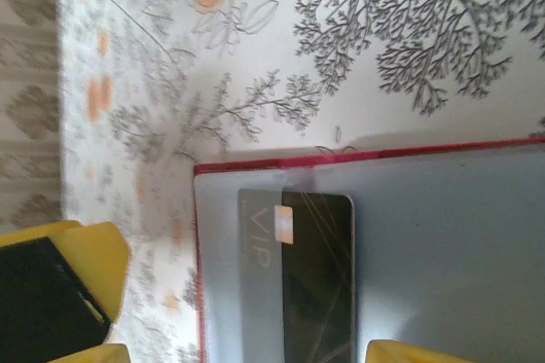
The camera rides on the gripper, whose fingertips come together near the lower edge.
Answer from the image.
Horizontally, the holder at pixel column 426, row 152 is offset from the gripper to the right.
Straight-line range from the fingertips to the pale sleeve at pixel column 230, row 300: 0.068 metres.
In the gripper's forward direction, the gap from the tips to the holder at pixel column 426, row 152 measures 0.023 metres.
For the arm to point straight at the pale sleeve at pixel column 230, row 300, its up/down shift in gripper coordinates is 0.030 metres down.
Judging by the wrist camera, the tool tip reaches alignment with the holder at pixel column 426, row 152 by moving up.
